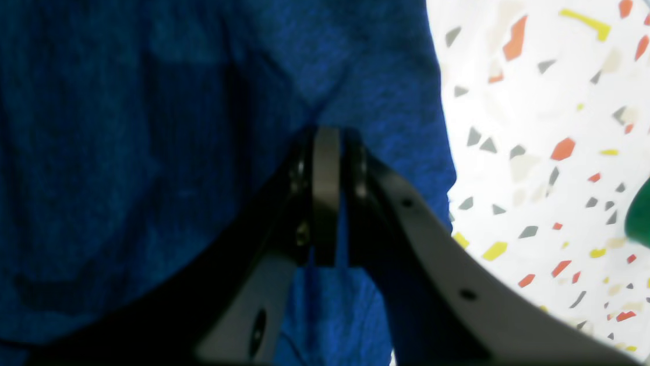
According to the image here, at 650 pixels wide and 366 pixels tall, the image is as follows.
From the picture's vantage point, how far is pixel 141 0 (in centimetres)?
8.9

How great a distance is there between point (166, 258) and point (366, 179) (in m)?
0.074

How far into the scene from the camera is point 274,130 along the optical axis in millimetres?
105

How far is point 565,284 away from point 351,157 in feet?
0.628

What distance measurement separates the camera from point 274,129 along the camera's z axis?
0.343 feet

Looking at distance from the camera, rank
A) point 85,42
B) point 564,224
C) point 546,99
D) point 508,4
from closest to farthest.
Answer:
point 85,42, point 508,4, point 546,99, point 564,224

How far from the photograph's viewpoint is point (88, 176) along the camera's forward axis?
10.3 cm

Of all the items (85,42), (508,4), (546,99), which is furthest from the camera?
(546,99)

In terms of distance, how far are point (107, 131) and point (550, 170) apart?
0.188m

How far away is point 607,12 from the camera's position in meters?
0.127

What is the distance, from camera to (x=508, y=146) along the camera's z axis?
5.64 inches

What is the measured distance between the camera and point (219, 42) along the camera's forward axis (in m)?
0.097

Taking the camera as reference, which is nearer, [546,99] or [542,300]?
[546,99]

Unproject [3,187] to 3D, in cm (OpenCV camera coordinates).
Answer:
(-9.7, 0.1, 9.8)

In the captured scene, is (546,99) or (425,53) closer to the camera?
(425,53)

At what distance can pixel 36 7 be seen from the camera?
8.2 centimetres

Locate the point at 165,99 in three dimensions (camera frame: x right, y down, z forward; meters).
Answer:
(-0.050, -0.026, 0.102)

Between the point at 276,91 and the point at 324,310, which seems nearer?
the point at 276,91

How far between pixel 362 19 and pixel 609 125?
0.143 meters

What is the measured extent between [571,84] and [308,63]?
12.1 cm

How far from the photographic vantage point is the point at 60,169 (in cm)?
10.0

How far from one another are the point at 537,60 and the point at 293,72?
104mm

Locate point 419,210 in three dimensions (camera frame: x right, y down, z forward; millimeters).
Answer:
(23, 7, 78)
